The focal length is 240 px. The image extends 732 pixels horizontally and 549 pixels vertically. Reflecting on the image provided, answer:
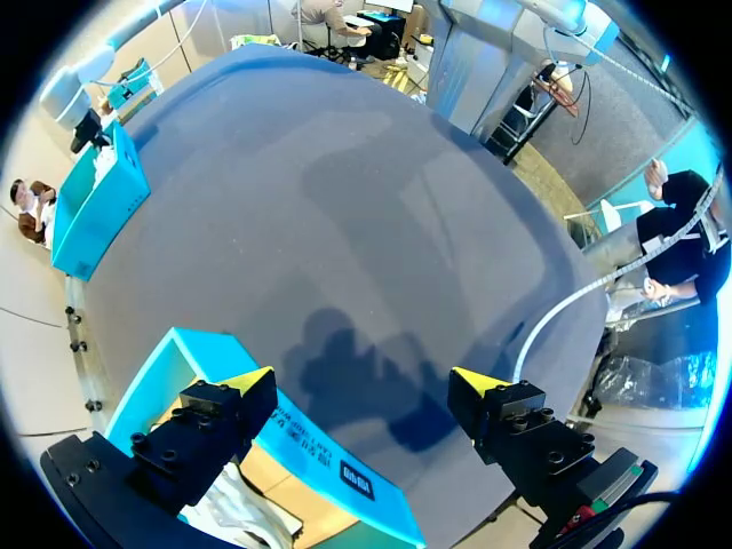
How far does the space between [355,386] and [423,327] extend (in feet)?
0.429

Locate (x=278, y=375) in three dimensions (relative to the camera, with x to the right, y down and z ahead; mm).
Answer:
(-121, 136, 310)

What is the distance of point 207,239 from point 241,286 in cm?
11.6

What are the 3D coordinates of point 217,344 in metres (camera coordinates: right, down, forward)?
(-0.177, 0.078, 0.247)

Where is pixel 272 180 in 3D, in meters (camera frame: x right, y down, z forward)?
(-0.164, -0.180, 0.389)

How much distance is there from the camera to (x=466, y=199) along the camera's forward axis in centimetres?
41.2

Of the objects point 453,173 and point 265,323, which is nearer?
point 265,323

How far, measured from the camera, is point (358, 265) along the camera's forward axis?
0.361m

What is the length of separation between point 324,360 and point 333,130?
0.436m

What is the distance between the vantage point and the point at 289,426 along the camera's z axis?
23.3 cm

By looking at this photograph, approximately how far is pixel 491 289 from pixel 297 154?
430mm

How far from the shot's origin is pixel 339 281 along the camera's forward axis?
1.157 feet

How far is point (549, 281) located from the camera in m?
0.388

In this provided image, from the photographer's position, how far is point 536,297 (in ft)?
1.234

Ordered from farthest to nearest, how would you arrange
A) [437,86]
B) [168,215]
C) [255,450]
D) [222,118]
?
[437,86], [222,118], [168,215], [255,450]

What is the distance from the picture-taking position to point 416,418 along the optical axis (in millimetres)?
310

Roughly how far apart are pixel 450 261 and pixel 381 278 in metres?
0.119

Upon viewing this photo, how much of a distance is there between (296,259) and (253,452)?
0.313 metres

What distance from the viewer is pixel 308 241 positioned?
364 mm

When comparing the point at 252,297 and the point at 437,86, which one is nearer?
the point at 252,297

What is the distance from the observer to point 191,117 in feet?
1.425

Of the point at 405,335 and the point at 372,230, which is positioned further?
the point at 372,230

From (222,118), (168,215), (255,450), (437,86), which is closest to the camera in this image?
(255,450)
